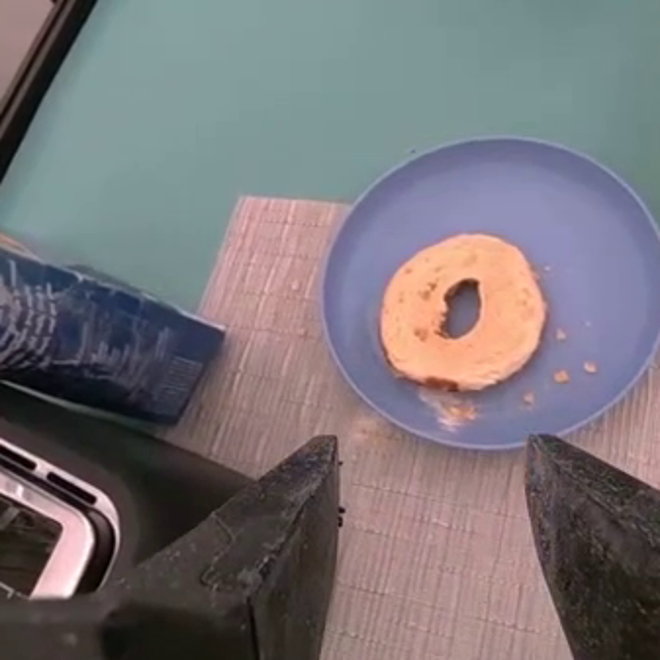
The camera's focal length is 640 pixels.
<question>Can the hand, opened 200 millimetres, get around the browned bagel? Write 1 for yes and 0 for no.</question>
<answer>1</answer>
<question>What's the distance to the browned bagel from the camera position (millimetres)? Digits only.</question>
<answer>350</answer>
<question>Give me the direct distance from the browned bagel at pixel 469,361 to the plate at pixel 521,190. Report lengths in millimetres. Digits only.</question>
<answer>120</answer>
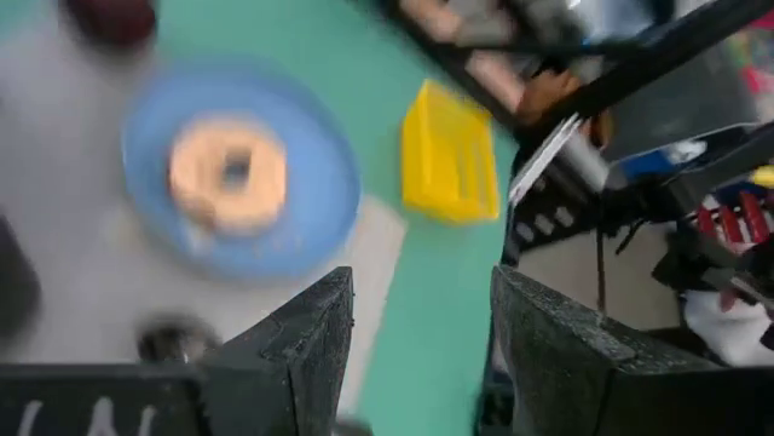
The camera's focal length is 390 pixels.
<question>Can the hand, opened 140 millimetres, get around the light-blue plate? Write 1 for yes and 0 for no.</question>
<answer>0</answer>
<question>What's the distance to the light-blue plate from the camera position (millimetres)? Digits only.</question>
<answer>324</answer>
